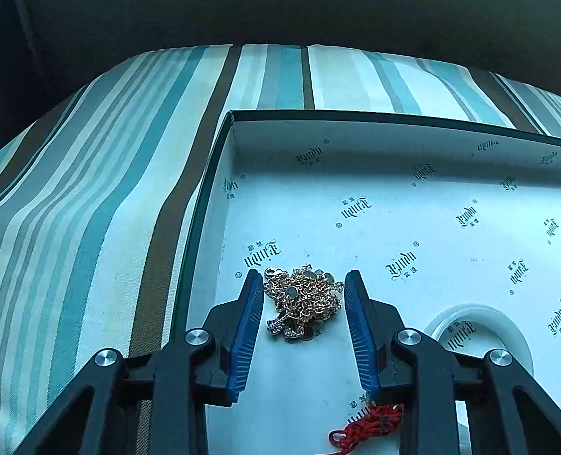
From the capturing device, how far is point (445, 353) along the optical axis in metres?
0.067

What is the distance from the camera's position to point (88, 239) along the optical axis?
0.165m

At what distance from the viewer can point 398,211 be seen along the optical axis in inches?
6.63

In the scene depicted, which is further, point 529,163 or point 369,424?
point 529,163

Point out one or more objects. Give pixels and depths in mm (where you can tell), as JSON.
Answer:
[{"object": "red cord", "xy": [362, 430]}, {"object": "striped cushion", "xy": [55, 231], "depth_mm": 167}, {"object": "tangled gold chain", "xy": [302, 301]}, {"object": "white bangle", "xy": [479, 316]}, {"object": "shallow white box lid", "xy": [404, 132], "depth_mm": 173}]

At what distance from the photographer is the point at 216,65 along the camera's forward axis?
31.5cm

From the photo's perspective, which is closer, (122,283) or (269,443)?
(269,443)

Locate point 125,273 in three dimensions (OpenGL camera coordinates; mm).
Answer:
(-85, -26, -153)

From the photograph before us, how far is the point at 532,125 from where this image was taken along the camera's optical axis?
25.4 cm

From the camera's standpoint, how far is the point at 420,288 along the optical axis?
0.462ft

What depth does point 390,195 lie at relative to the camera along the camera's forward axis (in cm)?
17.5

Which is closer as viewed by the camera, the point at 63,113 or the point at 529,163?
the point at 529,163

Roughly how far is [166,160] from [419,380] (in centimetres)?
22.0

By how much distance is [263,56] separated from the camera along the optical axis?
12.65 inches

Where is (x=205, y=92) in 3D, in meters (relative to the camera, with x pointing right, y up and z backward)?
(-0.078, 0.135, -0.282)

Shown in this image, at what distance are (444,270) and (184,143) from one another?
0.686 feet

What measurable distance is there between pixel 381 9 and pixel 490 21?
0.251m

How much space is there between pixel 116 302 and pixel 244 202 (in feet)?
0.301
